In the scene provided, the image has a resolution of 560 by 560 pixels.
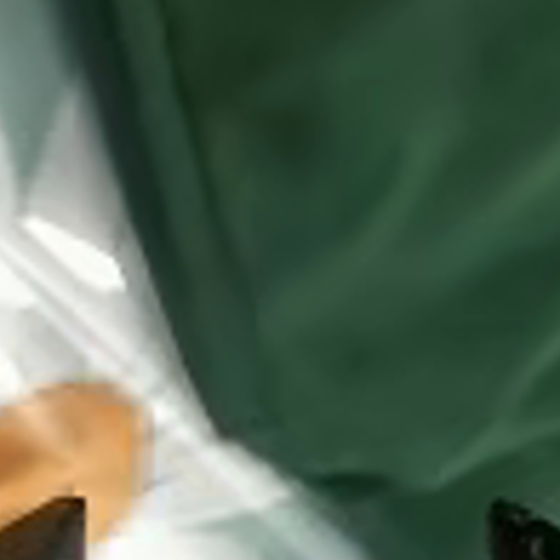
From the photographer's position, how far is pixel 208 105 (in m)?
0.157

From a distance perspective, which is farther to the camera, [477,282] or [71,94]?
[477,282]

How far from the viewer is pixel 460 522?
25.8cm

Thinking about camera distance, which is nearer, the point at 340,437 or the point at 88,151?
the point at 88,151

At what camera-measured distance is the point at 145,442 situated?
18.2 centimetres

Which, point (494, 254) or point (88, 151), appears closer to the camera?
point (88, 151)

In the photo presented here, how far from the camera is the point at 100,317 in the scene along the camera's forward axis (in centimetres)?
16.3

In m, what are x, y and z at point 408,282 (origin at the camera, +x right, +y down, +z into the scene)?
(0.019, 0.000, 0.206)

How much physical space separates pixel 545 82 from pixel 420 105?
2.7 centimetres

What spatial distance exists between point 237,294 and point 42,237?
3.5 centimetres

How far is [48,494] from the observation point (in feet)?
0.569

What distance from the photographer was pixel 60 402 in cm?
16.6

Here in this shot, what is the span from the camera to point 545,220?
224 mm

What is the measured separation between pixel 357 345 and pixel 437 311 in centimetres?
1.8

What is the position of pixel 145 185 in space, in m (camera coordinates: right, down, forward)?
(-0.015, -0.011, 0.158)

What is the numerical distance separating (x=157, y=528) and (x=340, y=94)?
0.221 feet

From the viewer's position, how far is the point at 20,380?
15.9cm

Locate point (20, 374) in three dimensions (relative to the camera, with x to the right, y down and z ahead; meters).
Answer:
(-0.030, 0.011, 0.159)

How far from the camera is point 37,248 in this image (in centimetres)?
15.1

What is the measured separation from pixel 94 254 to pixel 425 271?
6.6 centimetres
